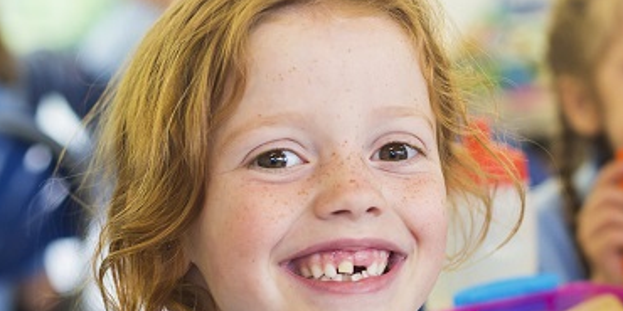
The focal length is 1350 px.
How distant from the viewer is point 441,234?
95 centimetres

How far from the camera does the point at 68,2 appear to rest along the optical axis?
228 inches

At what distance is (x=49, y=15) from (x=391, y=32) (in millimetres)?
4978

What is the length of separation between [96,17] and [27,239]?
3709mm

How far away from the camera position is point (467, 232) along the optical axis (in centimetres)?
121

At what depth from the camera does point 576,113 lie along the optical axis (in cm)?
174

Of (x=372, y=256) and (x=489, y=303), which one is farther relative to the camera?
(x=489, y=303)

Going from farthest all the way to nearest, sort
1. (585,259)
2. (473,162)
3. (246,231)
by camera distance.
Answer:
(585,259) > (473,162) > (246,231)

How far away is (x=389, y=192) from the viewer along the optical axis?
36.1 inches

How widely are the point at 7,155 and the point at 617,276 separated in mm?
1102

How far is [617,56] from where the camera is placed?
1.64 metres

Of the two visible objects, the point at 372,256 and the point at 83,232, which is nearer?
the point at 372,256

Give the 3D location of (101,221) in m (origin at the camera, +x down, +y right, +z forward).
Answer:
(0.05, -0.16, 1.04)

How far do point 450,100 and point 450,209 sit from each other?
133mm

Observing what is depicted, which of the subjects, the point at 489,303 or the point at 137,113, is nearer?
the point at 137,113

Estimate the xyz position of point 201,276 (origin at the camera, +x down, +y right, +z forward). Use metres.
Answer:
(0.09, -0.08, 0.98)

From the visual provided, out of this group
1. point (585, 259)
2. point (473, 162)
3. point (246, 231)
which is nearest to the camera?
point (246, 231)

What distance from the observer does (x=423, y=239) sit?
936 mm

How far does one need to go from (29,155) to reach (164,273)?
1.27m

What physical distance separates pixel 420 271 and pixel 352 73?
145 millimetres

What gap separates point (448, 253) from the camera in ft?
3.95

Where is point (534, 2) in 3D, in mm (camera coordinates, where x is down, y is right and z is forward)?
(-684, 993, 6001)

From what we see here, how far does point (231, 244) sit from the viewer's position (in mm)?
902
